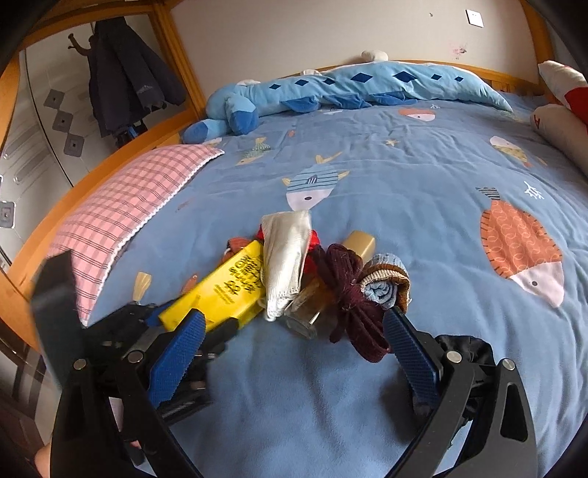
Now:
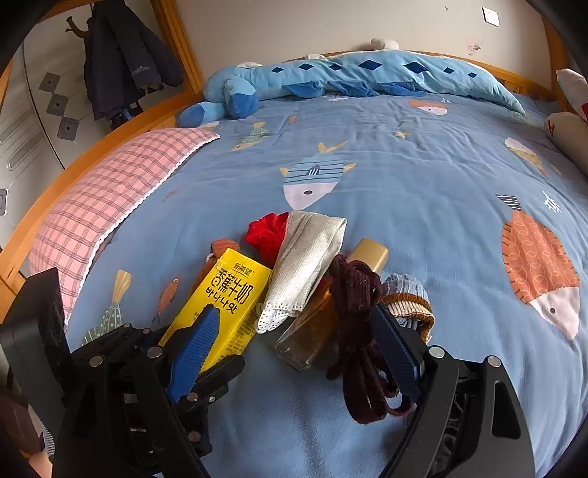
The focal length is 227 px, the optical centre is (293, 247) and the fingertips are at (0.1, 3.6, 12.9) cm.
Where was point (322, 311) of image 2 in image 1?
[318, 287]
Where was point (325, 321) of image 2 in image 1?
[321, 293]
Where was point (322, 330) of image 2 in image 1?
[321, 298]
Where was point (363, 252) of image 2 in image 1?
[352, 241]
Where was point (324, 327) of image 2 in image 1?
[322, 295]
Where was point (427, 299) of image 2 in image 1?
[403, 267]
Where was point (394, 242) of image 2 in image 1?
[382, 233]
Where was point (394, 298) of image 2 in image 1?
[375, 268]
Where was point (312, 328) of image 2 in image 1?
[312, 298]
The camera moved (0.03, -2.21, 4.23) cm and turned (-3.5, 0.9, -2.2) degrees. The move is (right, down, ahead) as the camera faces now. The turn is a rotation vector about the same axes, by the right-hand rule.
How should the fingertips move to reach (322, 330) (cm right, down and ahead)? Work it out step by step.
In image 1: (321, 298)
Lens distortion: small
Without the rotation = (321, 298) rotated by (3.5, -0.9, 2.2) degrees = (315, 284)
Disparity in y = 284 - 330 = -46 px
Pixels from centre = 284 - 247 = 37 px
Depth = (focal length × move down - pixels from centre × move ahead) / disparity = (227 × (-2.21) - 37 × 4.23) / (-46) = (-501.67 - 156.51) / (-46) = -658.18 / (-46) = 14.3 cm
Right of the camera ≈ 2.0 cm
Down from the camera ≈ 5.5 cm
From the fingertips = (right, down, depth) - fingertips = (2.0, 5.5, 14.3) - (0.1, 3.6, 12.9) = (1.9, 1.9, 1.4) cm
Would the fingertips close on that exact spot? no
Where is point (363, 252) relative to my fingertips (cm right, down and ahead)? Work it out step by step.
In image 1: (352, 241)
Lens distortion: small
Without the rotation = (352, 241) rotated by (3.5, -0.9, 2.2) degrees = (349, 229)
Disparity in y = 229 - 252 = -23 px
Pixels from centre = 229 - 247 = -18 px
Depth = (focal length × move down - pixels from centre × move ahead) / disparity = (227 × (-2.21) - (-18) × 4.23) / (-23) = (-501.67 - (-76.14)) / (-23) = -425.53 / (-23) = 18.5 cm
Right of the camera ≈ 6.0 cm
Down from the camera ≈ 0.4 cm
From the fingertips = (right, down, depth) - fingertips = (6.0, 0.4, 18.5) - (0.1, 3.6, 12.9) = (5.9, -3.2, 5.6) cm
Would the fingertips close on that exact spot? no
